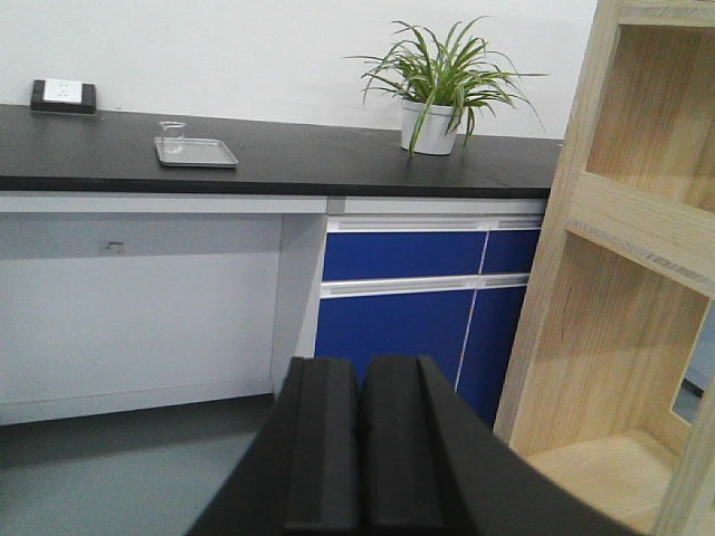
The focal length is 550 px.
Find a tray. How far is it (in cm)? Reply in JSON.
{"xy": [199, 151], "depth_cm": 115.2}
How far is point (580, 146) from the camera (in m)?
1.14
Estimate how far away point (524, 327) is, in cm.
131.5
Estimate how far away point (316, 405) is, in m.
0.09
